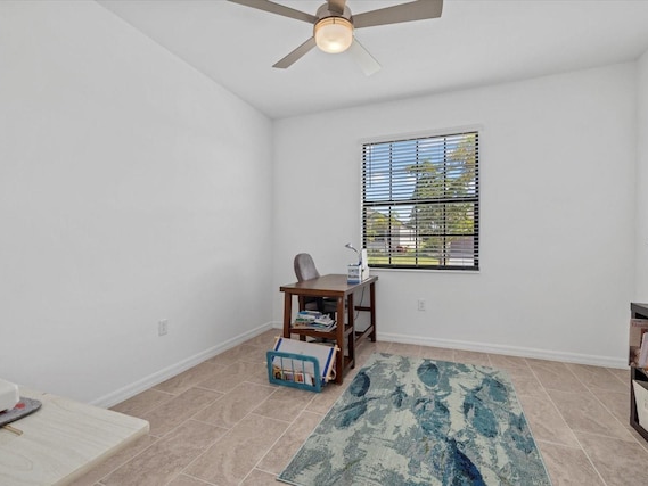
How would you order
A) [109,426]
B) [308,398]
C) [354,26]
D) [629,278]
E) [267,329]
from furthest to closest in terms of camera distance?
1. [267,329]
2. [629,278]
3. [308,398]
4. [354,26]
5. [109,426]

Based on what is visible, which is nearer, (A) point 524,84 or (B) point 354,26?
(B) point 354,26

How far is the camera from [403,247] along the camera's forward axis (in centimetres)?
356

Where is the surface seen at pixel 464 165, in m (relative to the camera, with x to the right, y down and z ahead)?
(1.42, -0.78, 3.30)

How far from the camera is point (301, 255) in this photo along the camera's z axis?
3.21m

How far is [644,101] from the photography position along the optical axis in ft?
8.75

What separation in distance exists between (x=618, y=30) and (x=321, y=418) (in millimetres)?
3402

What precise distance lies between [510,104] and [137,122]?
3260 mm

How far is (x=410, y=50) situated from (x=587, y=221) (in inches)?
84.6

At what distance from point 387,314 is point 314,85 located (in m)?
2.49

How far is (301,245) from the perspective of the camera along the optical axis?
3.98 metres

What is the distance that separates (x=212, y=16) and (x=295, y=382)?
8.70 ft

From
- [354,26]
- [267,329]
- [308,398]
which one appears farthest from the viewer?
[267,329]

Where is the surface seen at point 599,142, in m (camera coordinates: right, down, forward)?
(2.42, -0.88, 2.86)

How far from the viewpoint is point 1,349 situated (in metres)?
1.66

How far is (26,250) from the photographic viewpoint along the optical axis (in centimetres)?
176

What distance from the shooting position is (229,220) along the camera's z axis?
11.1ft

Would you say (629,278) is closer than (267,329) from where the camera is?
Yes

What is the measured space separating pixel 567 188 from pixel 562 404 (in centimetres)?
186

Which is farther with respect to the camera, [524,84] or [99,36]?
[524,84]

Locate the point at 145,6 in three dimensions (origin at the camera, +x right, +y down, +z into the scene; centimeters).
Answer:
(-116, -154, 213)

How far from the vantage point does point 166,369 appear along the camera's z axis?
2.62 meters

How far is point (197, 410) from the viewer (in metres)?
2.15
